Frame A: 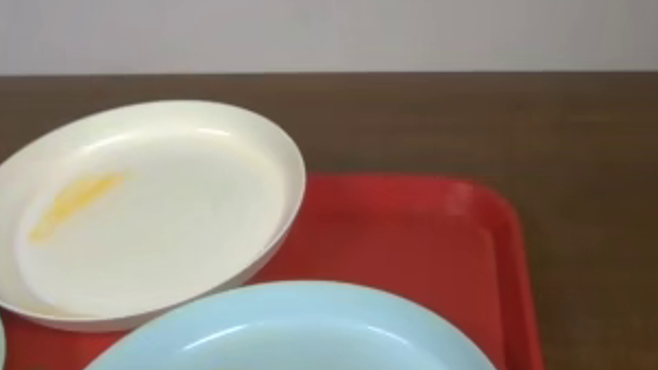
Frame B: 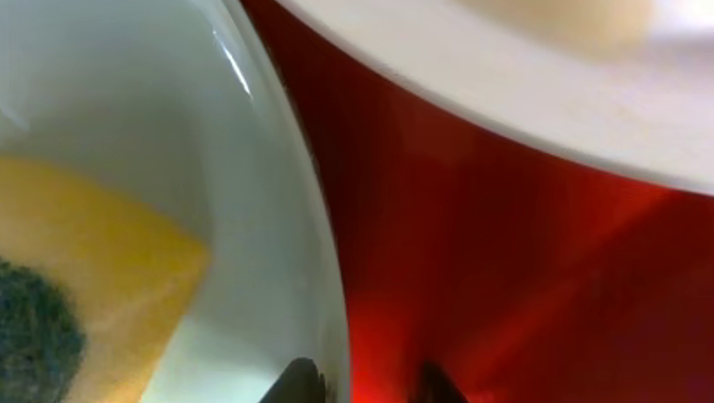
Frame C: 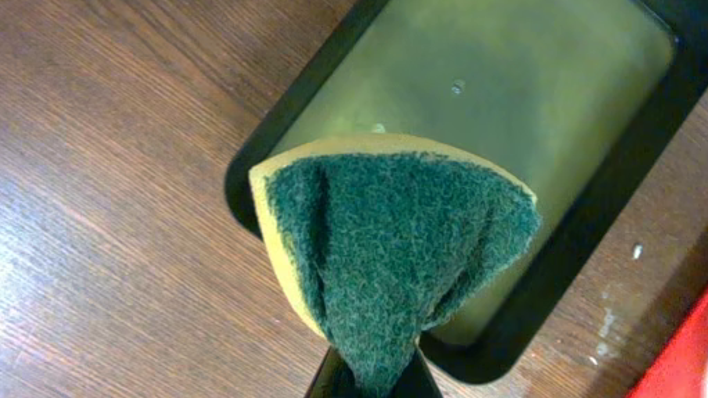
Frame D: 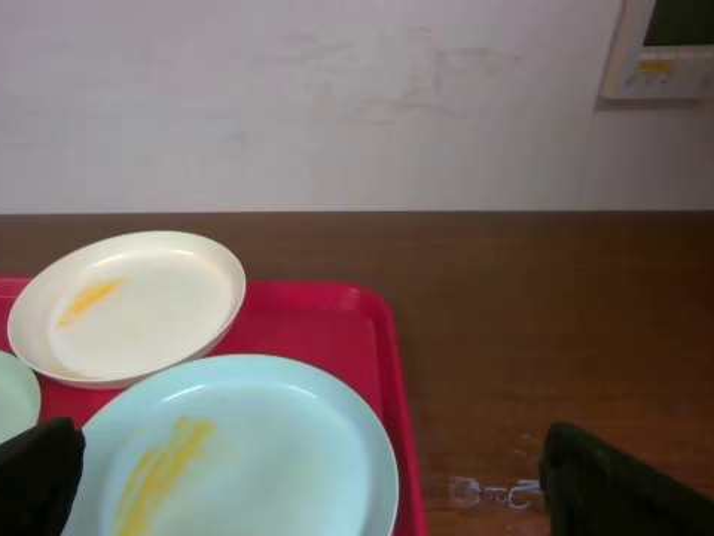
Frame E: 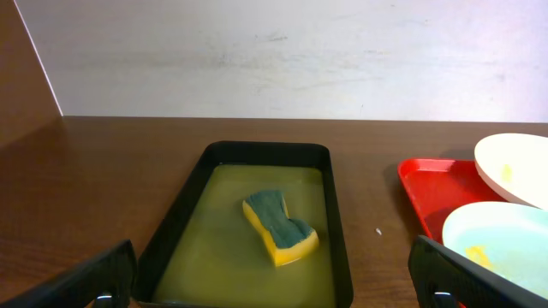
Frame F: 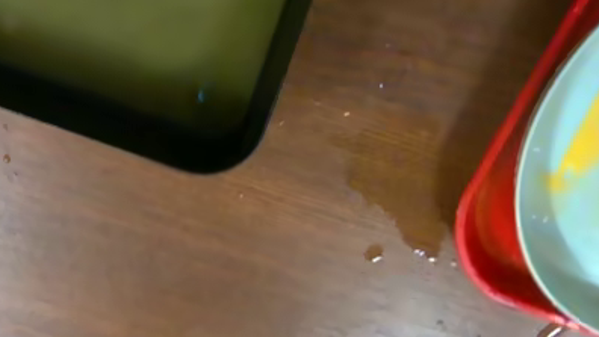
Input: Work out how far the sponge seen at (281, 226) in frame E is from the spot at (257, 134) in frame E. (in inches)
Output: 11.2 inches
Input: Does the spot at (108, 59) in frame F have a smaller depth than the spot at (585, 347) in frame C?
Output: Yes
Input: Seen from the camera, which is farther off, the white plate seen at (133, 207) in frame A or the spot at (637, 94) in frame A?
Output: The spot at (637, 94) in frame A
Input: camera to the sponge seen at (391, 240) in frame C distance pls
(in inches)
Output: 2.9 inches
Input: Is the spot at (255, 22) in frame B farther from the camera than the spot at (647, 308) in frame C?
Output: No
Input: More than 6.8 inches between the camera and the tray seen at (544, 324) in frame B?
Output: No
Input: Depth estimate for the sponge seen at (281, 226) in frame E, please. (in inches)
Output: 12.0 inches
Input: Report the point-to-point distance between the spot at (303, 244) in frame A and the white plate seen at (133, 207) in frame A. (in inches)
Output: 4.1 inches
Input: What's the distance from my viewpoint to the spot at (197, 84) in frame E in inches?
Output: 23.6 inches
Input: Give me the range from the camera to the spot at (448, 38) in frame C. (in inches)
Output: 10.9 inches
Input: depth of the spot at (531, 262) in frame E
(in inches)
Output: 11.4 inches
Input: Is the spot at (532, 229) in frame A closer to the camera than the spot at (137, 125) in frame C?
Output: No
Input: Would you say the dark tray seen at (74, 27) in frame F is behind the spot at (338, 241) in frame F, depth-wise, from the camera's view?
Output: No
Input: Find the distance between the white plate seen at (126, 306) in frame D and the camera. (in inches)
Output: 15.5 inches
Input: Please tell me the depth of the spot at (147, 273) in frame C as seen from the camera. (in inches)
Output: 10.5 inches
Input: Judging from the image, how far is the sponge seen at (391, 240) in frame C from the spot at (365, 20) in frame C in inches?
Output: 8.5 inches
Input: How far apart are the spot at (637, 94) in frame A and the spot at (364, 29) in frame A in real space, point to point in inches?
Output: 9.2 inches
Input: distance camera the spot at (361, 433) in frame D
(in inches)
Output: 11.4 inches
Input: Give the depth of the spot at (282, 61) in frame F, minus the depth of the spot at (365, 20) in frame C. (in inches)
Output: -2.7 inches
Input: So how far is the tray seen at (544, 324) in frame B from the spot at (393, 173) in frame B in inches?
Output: 1.3 inches
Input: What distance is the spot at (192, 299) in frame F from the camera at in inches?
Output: 10.2 inches
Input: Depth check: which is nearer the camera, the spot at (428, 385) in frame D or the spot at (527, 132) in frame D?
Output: The spot at (428, 385) in frame D
